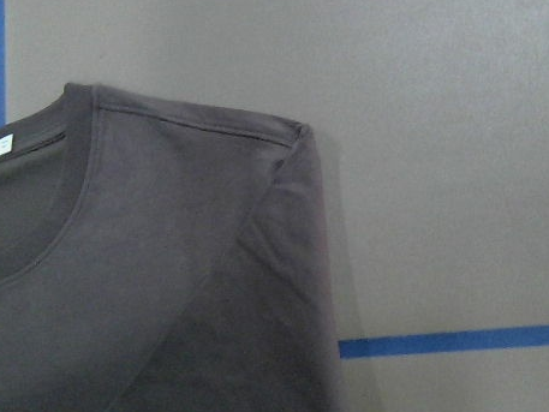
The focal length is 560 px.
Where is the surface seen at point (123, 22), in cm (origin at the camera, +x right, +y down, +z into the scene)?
(-9.4, -11.5, 35.6)

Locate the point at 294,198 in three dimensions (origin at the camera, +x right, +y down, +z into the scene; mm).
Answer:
(11, -4, 306)

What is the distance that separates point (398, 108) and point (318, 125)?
4.5 centimetres

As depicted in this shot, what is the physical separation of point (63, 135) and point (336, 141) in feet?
0.563

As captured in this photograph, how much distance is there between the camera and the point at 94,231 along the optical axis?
13.28 inches

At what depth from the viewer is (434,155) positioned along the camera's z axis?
29.2cm

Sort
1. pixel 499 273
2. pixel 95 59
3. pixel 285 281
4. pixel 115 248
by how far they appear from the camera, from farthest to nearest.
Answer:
pixel 95 59 → pixel 115 248 → pixel 285 281 → pixel 499 273

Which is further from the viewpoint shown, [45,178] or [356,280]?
[45,178]

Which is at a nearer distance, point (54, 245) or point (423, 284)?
point (423, 284)

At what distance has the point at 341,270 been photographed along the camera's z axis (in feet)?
0.974

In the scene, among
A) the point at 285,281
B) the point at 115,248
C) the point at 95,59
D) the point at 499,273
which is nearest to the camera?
the point at 499,273

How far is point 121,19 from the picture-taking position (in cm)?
35.6

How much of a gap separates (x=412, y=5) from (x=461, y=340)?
184 mm

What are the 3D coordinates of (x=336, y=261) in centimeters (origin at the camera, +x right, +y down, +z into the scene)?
(3.4, 3.0, 29.8)

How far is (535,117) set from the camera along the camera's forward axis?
281 millimetres

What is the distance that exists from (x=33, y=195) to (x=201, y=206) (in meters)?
0.113

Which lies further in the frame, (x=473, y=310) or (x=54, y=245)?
(x=54, y=245)

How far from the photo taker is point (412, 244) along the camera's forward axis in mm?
289

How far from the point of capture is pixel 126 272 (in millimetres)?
327

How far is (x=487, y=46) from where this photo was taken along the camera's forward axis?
11.52 inches

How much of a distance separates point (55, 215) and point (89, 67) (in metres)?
0.094

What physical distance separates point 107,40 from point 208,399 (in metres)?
0.226

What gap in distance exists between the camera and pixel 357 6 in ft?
1.036
